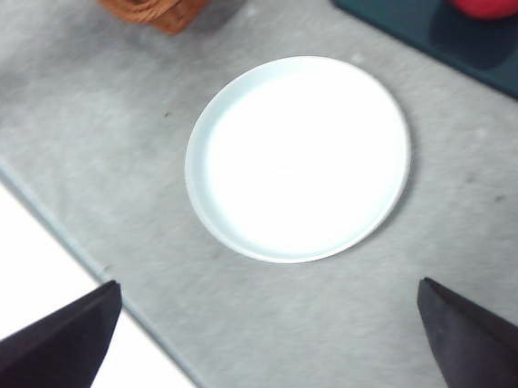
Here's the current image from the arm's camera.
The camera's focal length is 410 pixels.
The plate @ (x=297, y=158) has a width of 19.0 centimeters.
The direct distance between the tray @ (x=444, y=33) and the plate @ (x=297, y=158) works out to 16.8 centimeters.
